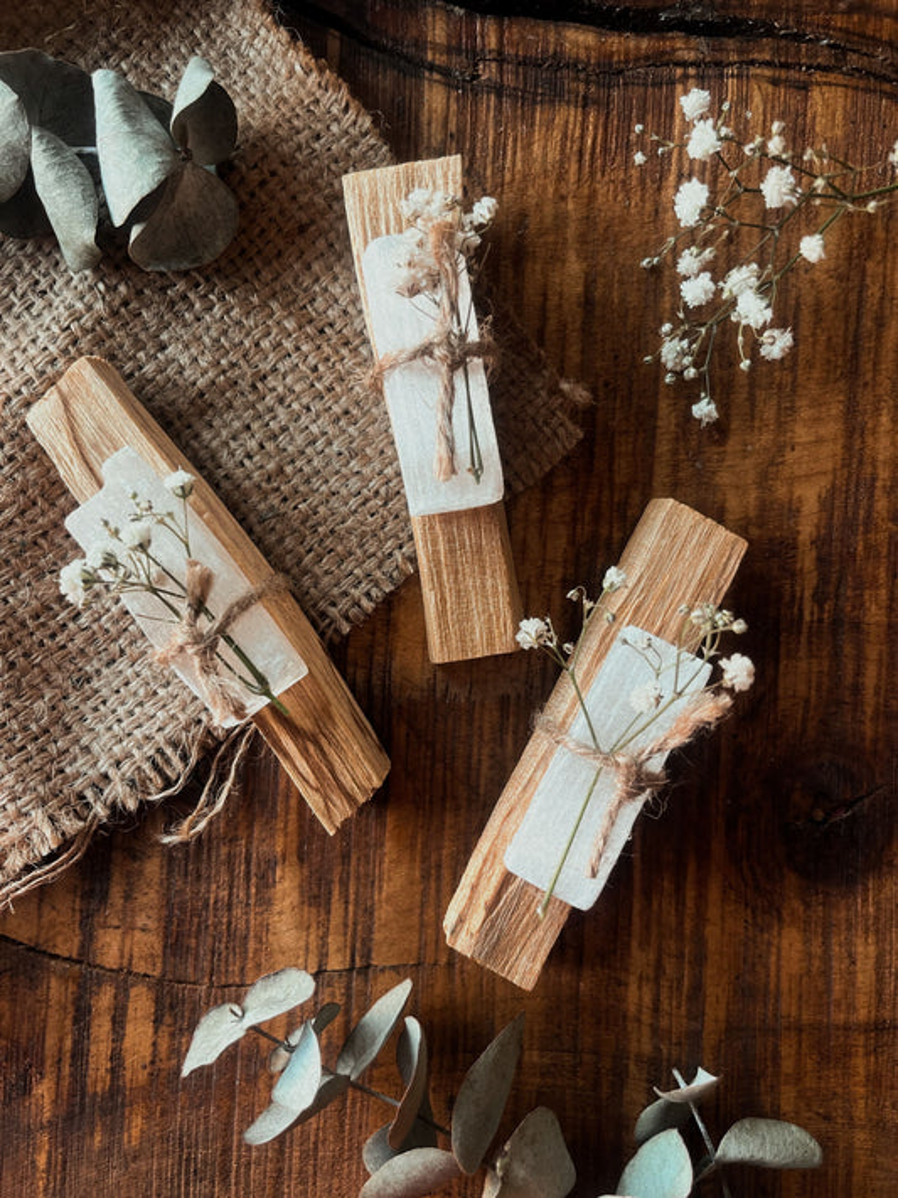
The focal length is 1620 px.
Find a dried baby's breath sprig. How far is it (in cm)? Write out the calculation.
Location: (642, 701)
Edge pixels: (538, 910), (689, 604)
Size in pixels = √((689 - 538)² + (910 - 604)²) = 341 px
Actual size ≈ 6.8 cm
Depth = focal length × actual size / size in pixels = 1620 × 6.8 / 341 = 32.3 cm
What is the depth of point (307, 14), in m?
0.347
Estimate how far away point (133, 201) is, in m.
0.317
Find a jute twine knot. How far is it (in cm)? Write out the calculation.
Location: (442, 346)
Edge pixels: (442, 481), (445, 221)
Size in pixels = √((445 - 442)² + (481 - 221)²) = 260 px
Actual size ≈ 5.2 cm
Depth = focal length × actual size / size in pixels = 1620 × 5.2 / 260 = 32.4 cm
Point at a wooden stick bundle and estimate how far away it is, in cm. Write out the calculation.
Location: (644, 604)
Edge pixels: (475, 957), (691, 509)
Size in pixels = √((691 - 475)² + (957 - 509)²) = 497 px
Actual size ≈ 10.1 cm
Depth = focal length × actual size / size in pixels = 1620 × 10.1 / 497 = 32.9 cm
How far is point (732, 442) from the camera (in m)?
0.347
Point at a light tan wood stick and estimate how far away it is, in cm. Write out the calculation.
Location: (445, 536)
Edge pixels: (390, 167), (481, 652)
Size in pixels = √((481 - 390)² + (652 - 167)²) = 493 px
Actual size ≈ 10.1 cm
Depth = focal length × actual size / size in pixels = 1620 × 10.1 / 493 = 33.2 cm
